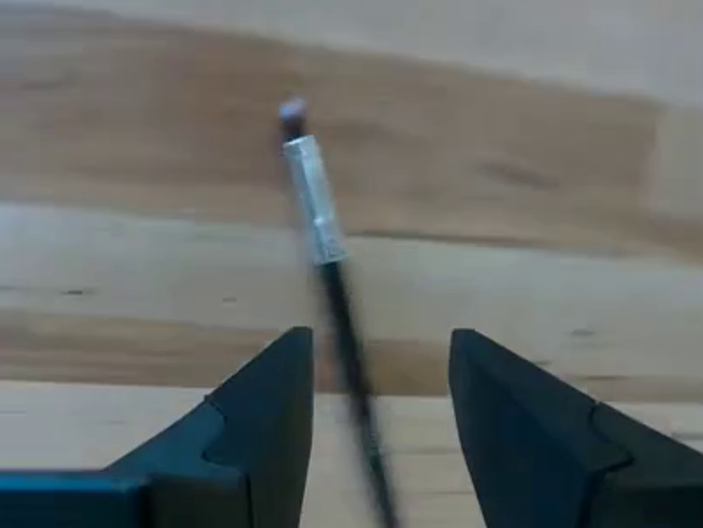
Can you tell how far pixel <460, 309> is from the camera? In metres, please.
Pixel <460, 309> is at a depth of 0.155 m.
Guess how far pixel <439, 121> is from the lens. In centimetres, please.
The distance between the lens and pixel <439, 121> is 13.9 cm.
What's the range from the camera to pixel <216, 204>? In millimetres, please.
The depth of pixel <216, 204> is 136 mm.
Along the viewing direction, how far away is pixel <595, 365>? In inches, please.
Pixel <595, 365> lies at roughly 6.6 in from the camera.
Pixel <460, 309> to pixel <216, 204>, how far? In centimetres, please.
The 3D distance between pixel <460, 309> and pixel <216, 204> comes to 7.0 cm.
